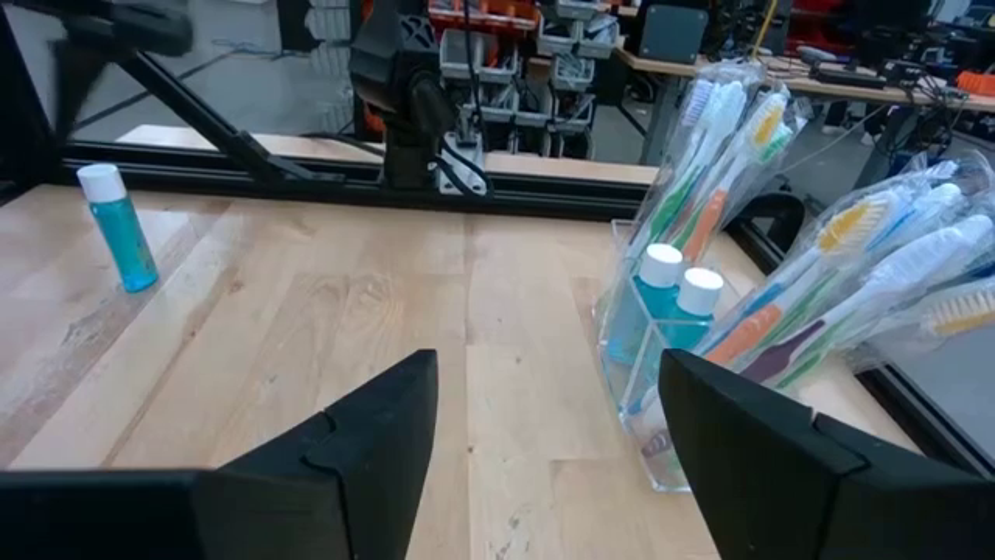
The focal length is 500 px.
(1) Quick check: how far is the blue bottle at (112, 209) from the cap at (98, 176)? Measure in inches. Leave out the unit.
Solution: 0.9
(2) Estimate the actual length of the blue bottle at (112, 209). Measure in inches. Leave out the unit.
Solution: 3.6
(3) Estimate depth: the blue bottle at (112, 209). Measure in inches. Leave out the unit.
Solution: 13.5
